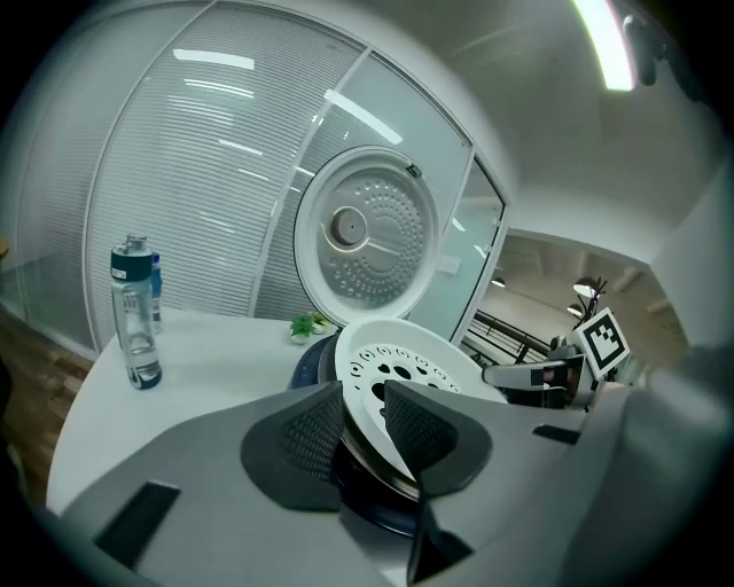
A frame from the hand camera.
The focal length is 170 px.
<question>Give me the range from the camera to the surface at 268,304.
[A] 859 millimetres
[B] 1839 millimetres</question>
<answer>A</answer>
<question>I need to know: is the surface at 389,182 nearer the camera than the surface at 468,313 is?
[A] No
[B] Yes</question>
<answer>B</answer>
<question>Quick one: depth of the surface at 335,276?
[A] 115 millimetres
[B] 223 millimetres</question>
<answer>B</answer>
<question>closest to cam between the surface at 231,166 and the surface at 345,185?
[A] the surface at 345,185
[B] the surface at 231,166</question>
<answer>A</answer>
<question>For this image, determine the depth of the surface at 246,194.
[A] 630 millimetres
[B] 983 millimetres
[C] 404 millimetres
[D] 1534 millimetres</question>
<answer>A</answer>
<question>Compute the norm of the vector from the surface at 246,194 to the surface at 231,166.
[A] 732 millimetres
[B] 335 millimetres
[C] 153 millimetres
[D] 1602 millimetres</question>
<answer>C</answer>
<question>Q: distance between the surface at 468,313 and the surface at 268,304?
[A] 3644 millimetres
[B] 2002 millimetres
[C] 6631 millimetres</question>
<answer>B</answer>
<question>Estimate the distance that separates the surface at 345,185 and the surface at 335,276.
[A] 116 millimetres
[B] 70 millimetres
[C] 25 millimetres
[D] 42 millimetres</question>
<answer>A</answer>
